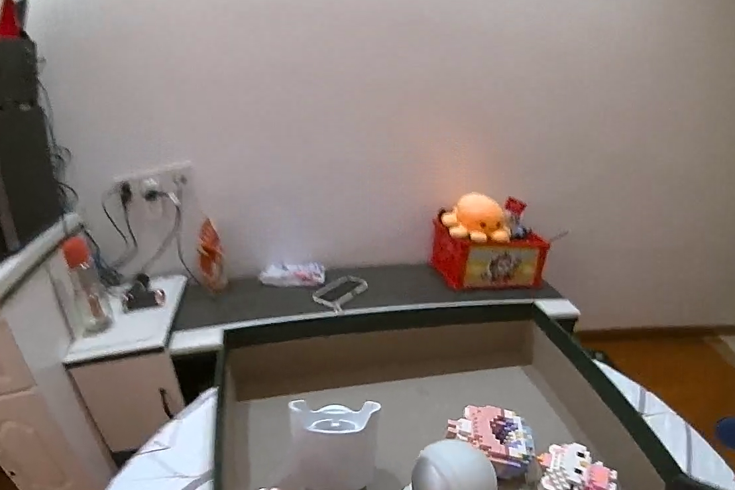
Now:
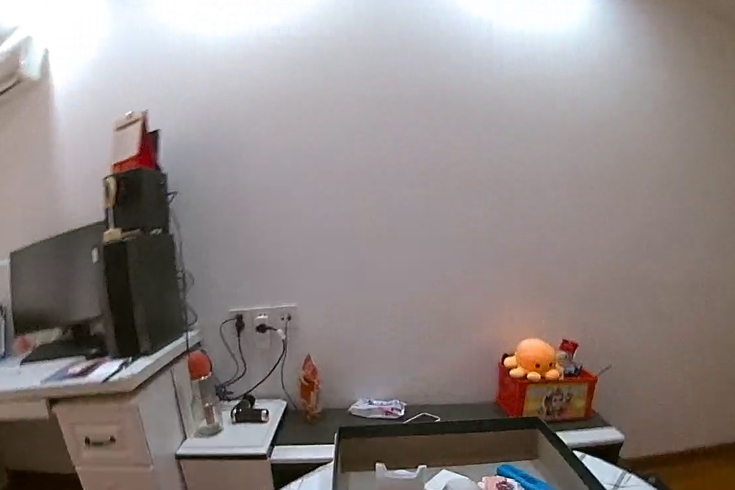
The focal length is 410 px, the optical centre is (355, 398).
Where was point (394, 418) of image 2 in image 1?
[313, 287]
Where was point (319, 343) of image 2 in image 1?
[219, 205]
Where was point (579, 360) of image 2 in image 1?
[527, 221]
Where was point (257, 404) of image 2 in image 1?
[152, 284]
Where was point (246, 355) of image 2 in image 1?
[135, 228]
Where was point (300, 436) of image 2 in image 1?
[203, 316]
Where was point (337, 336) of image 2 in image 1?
[240, 194]
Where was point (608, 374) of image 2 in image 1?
[562, 241]
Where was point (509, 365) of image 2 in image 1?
[448, 223]
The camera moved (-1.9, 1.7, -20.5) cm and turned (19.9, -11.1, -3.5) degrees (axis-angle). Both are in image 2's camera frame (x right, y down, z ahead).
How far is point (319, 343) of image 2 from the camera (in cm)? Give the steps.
Match in image 1: (219, 205)
Lens distortion: too large to triangulate
Estimated depth ≈ 145.0 cm
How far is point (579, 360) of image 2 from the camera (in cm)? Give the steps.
Match in image 1: (527, 221)
Lens distortion: too large to triangulate
Estimated depth ≈ 147.3 cm
